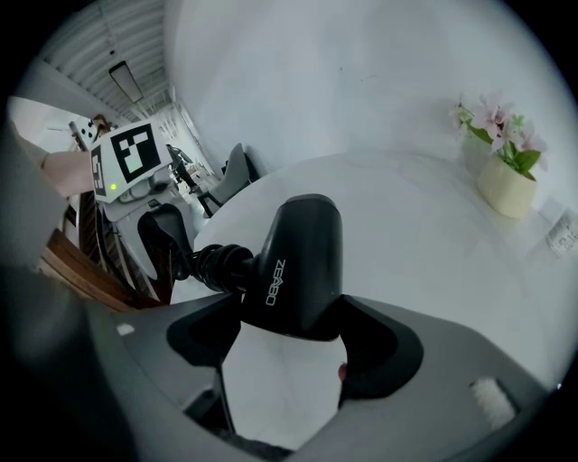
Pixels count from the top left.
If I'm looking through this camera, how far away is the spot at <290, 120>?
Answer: 49.1cm.
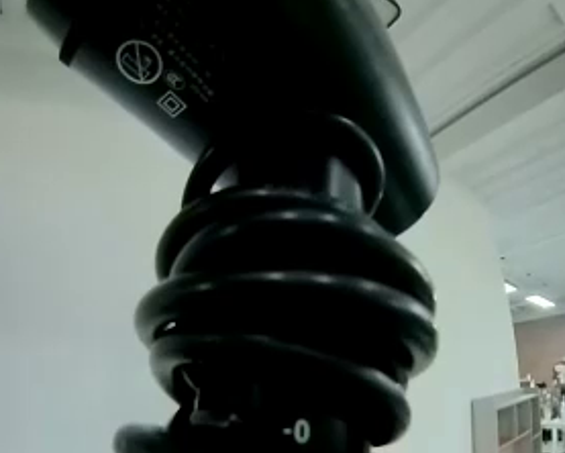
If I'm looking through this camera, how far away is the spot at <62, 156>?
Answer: 85.2cm.
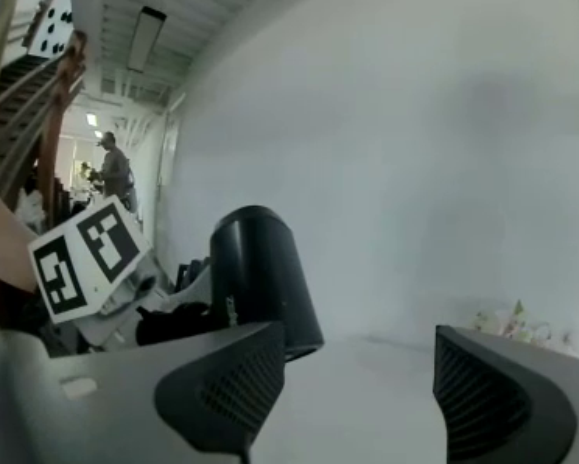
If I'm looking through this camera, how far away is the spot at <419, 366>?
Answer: 43.8cm.
